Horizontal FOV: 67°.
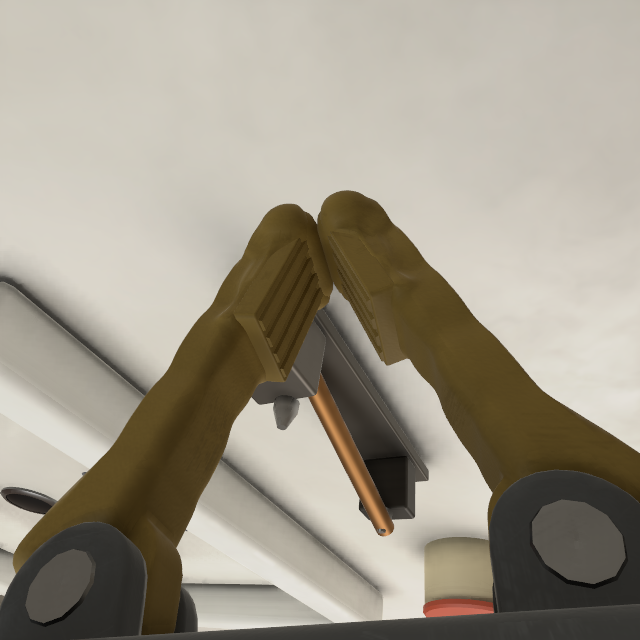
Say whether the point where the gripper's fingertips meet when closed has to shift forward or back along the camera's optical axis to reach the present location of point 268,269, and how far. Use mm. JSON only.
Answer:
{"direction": "back", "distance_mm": 24}

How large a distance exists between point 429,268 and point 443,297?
11 mm

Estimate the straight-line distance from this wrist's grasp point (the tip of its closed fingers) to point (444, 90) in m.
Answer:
0.131

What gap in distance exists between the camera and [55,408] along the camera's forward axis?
1.196ft

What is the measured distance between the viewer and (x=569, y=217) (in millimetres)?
258

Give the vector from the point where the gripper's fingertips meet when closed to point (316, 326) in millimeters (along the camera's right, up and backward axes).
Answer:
(-4, -26, -180)

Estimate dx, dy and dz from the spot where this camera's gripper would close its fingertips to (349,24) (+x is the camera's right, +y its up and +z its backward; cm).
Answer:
(1.1, 10.4, -7.2)

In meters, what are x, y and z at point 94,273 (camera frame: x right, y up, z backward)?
(-0.160, 0.033, -0.342)

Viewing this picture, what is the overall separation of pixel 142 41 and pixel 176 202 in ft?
0.285

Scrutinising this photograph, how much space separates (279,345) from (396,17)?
0.546 feet

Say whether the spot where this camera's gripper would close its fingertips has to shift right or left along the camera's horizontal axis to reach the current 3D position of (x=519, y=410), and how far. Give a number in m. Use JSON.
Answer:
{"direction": "right", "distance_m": 0.027}

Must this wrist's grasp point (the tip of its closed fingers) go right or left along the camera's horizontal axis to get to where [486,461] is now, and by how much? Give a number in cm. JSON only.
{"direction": "right", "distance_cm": 2.4}

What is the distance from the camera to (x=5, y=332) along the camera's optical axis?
1.119 feet

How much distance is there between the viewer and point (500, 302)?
0.309 metres

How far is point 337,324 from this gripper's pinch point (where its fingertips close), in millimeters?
213

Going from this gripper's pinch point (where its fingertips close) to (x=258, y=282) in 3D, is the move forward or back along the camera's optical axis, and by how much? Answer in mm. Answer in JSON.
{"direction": "back", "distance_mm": 26}

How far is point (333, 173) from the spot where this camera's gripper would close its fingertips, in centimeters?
13.7

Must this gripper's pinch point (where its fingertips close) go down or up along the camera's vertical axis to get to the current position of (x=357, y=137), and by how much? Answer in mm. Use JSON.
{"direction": "up", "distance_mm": 70}

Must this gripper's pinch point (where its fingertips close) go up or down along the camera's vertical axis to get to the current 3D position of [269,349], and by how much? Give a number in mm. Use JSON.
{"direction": "down", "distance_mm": 28}

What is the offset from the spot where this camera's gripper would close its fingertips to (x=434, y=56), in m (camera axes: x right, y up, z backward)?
(0.048, 0.093, -0.076)
